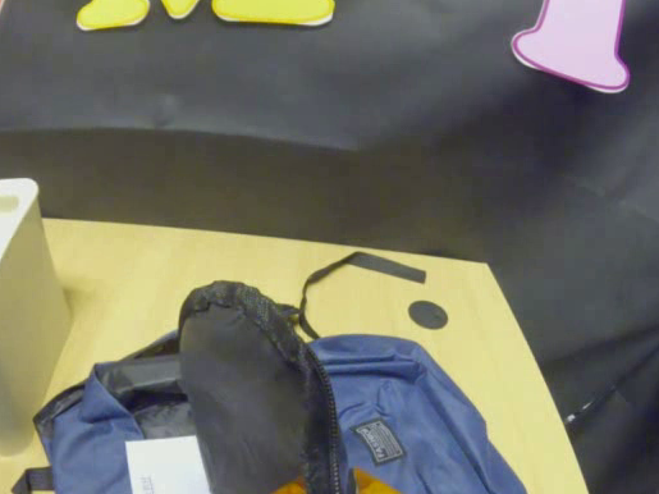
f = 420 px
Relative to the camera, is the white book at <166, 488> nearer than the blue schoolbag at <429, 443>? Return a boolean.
True

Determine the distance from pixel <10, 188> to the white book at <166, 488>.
Around 37.5 cm.

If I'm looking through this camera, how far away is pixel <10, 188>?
Pixel <10, 188> sits about 35.4 cm away.

